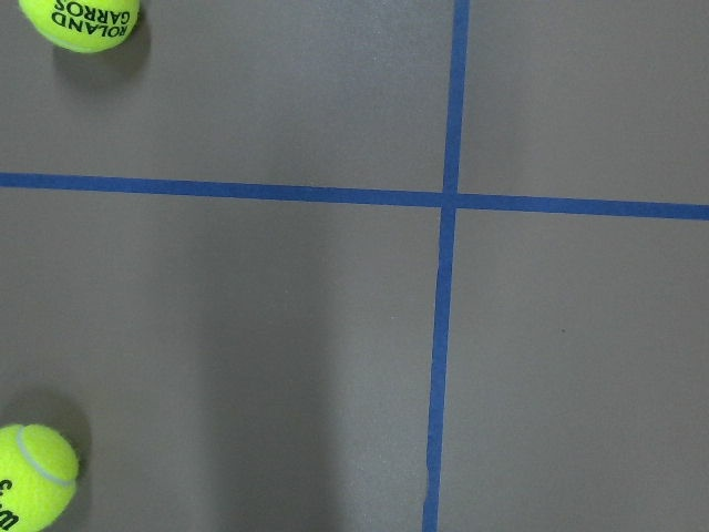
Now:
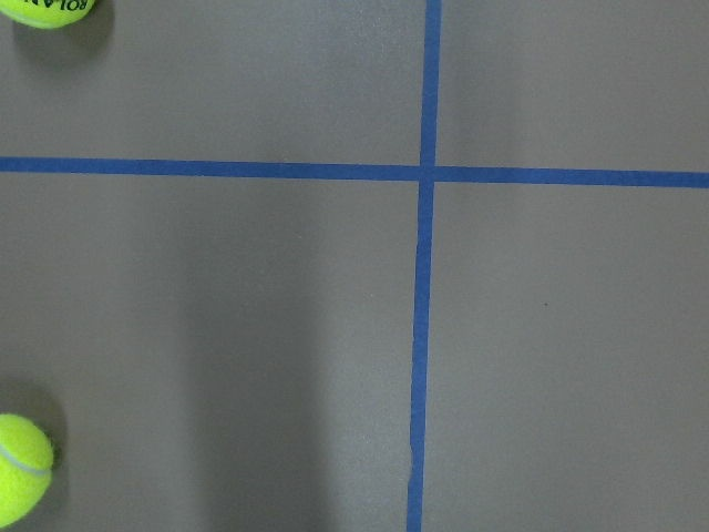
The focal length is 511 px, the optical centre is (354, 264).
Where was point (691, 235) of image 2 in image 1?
[706, 267]
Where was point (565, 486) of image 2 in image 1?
[578, 509]
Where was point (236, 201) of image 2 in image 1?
[263, 222]
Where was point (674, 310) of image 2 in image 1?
[688, 340]
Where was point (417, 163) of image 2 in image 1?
[439, 190]
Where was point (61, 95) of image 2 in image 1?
[97, 116]
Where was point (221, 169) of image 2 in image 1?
[249, 191]
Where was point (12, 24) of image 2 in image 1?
[53, 49]
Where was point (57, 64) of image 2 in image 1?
[93, 86]
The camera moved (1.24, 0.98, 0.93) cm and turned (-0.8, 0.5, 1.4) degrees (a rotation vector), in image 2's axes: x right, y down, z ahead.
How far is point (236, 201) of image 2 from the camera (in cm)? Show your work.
Match in image 1: (263, 222)
Lens distortion: small
With the camera's turn undone = (263, 222) rotated by (0.8, -0.5, -1.4) degrees = (257, 217)
Disparity in x = 257 - 236 = 21 px
Pixels from centre = 257 - 354 = -97 px
Depth = (focal length * move right - pixels from centre * move ahead) / disparity = (511 * 1.24 - (-97) * 0.93) / 21 = (633.64 - (-90.21)) / 21 = 723.85 / 21 = 34.5 cm
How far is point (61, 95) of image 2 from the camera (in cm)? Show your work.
Match in image 1: (97, 116)
Lens distortion: small
With the camera's turn undone = (97, 116) rotated by (0.8, -0.5, -1.4) degrees = (87, 114)
Disparity in x = 87 - 61 = 26 px
Pixels from centre = 87 - 354 = -267 px
Depth = (focal length * move right - pixels from centre * move ahead) / disparity = (511 * 1.24 - (-267) * 0.93) / 26 = (633.64 - (-248.31)) / 26 = 881.95 / 26 = 33.9 cm
